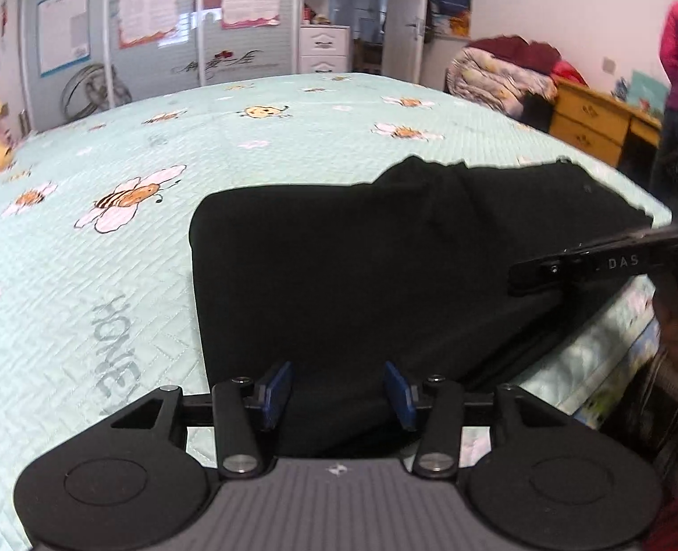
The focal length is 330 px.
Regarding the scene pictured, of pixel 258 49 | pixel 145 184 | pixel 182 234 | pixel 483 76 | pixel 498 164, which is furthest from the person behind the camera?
pixel 258 49

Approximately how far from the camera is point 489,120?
32.60 inches

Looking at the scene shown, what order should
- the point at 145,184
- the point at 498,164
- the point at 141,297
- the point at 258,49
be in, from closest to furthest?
the point at 141,297, the point at 145,184, the point at 498,164, the point at 258,49

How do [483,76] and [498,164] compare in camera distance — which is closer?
[498,164]

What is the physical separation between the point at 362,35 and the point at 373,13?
28.8 centimetres

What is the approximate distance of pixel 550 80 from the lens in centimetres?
115.0

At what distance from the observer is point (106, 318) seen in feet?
0.719

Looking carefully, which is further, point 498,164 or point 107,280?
point 498,164

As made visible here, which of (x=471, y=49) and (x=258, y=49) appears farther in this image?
(x=258, y=49)

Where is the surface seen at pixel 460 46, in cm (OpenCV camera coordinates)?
(99.3, -188.2, 212.2)

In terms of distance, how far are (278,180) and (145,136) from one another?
0.471 meters

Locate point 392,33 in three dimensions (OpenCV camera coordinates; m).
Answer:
(0.498, -2.263, 2.476)

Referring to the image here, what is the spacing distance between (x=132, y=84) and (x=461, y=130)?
216.9 centimetres

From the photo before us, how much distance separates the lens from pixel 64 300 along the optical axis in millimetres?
229

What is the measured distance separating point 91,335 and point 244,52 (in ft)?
7.754

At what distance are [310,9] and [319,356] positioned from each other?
2703 millimetres

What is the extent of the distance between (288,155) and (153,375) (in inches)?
15.30

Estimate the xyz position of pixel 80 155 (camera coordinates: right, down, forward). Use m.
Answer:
(-0.608, -0.290, 0.571)

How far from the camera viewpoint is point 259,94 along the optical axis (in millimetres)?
909

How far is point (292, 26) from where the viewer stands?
187.4 centimetres

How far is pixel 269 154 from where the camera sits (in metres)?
0.483

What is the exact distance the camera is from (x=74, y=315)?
0.217 meters

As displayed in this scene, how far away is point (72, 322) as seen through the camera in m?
0.211
